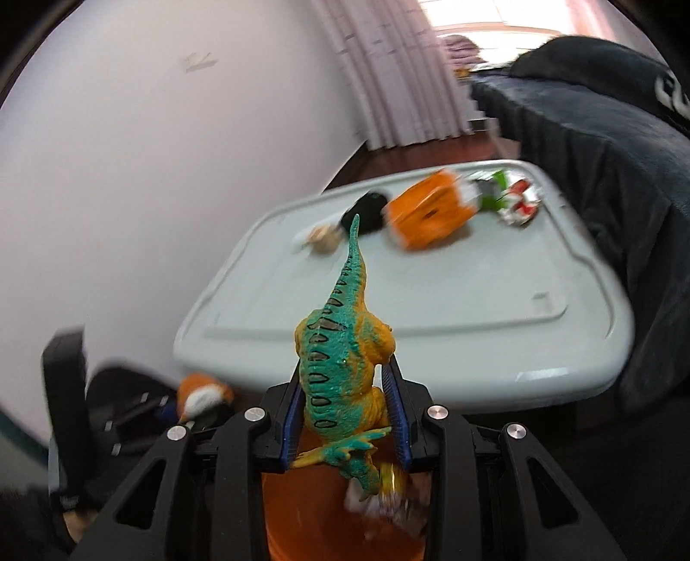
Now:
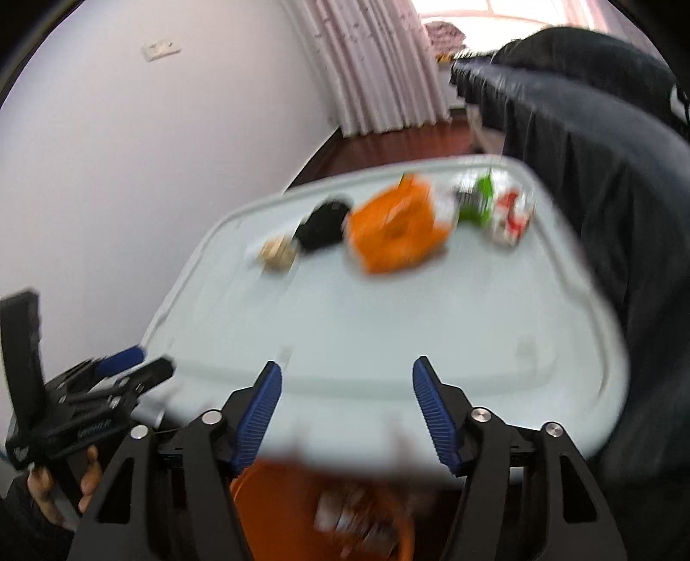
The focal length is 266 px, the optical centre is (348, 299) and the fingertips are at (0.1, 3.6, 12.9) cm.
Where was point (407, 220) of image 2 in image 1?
[437, 204]
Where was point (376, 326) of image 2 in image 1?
[414, 288]
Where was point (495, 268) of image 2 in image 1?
[512, 241]
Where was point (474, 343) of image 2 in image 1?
[496, 297]
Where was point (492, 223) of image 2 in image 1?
[508, 207]
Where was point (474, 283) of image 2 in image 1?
[495, 253]
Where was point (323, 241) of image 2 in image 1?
[364, 230]
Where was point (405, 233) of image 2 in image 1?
[437, 213]
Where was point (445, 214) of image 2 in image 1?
[469, 195]
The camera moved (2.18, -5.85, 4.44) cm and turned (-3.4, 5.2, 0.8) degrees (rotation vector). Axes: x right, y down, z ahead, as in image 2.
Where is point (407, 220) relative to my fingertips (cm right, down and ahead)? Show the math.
In image 1: (437, 204)
Lens distortion: too large to triangulate
Estimated depth ≈ 25.5 cm
Right of the camera ≈ 5.9 cm
Down from the camera ≈ -8.0 cm
From the fingertips = (right, down, depth) − fingertips = (5.9, -8.0, 25.5) − (0.1, 3.6, 12.9) = (5.8, -11.6, 12.6) cm
If I closed now, would that point be between the fingertips? no
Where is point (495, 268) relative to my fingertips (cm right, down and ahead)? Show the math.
In image 1: (512, 241)
Lens distortion: too large to triangulate
Estimated depth ≈ 24.4 cm
Right of the camera ≈ 15.3 cm
Down from the camera ≈ -3.2 cm
From the fingertips = (right, down, depth) − fingertips = (15.3, -3.2, 24.4) − (0.1, 3.6, 12.9) = (15.2, -6.8, 11.5) cm
If I closed now, would that point be between the fingertips? no
